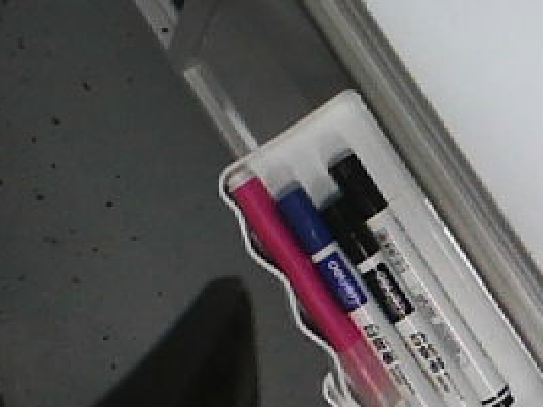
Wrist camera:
Relative to the camera, point (240,341) sits at a depth of 10 cm.
Point (390,266) appears at a camera distance of 48 cm.
Straight-line distance, point (390,266) to point (240,341): 39 cm.
The camera depth at point (116,235) is 114 cm.
